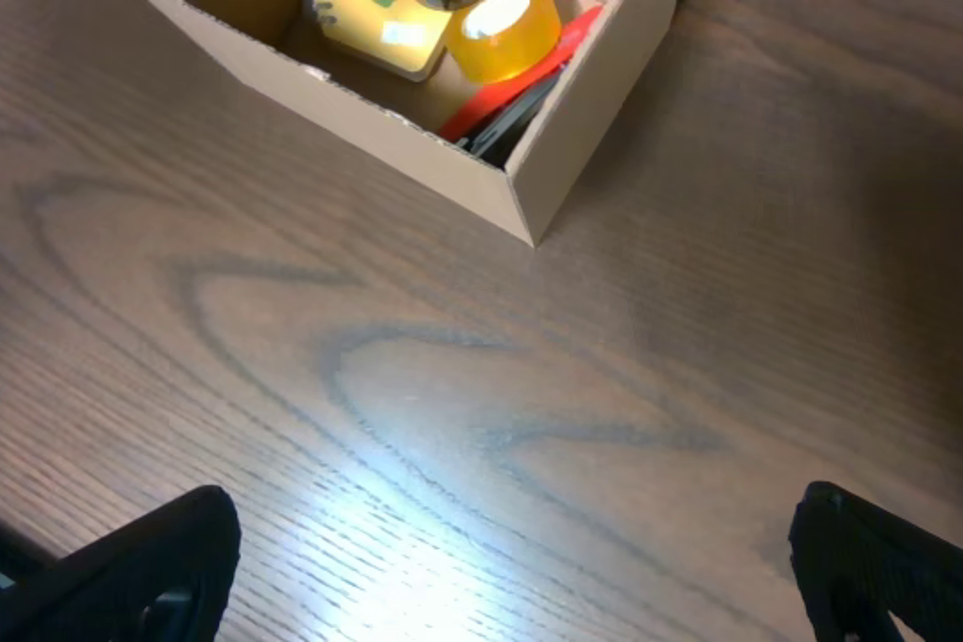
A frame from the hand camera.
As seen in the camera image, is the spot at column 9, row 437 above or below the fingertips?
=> The spot at column 9, row 437 appears above the fingertips in the camera image.
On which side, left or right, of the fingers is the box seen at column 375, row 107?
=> For the box seen at column 375, row 107, it's left.
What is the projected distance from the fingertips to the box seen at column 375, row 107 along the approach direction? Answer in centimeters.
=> Around 14.0 cm to go.
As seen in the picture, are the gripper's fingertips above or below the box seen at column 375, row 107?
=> In the picture, the gripper's fingertips are below the box seen at column 375, row 107.
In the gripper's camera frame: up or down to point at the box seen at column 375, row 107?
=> Go up.
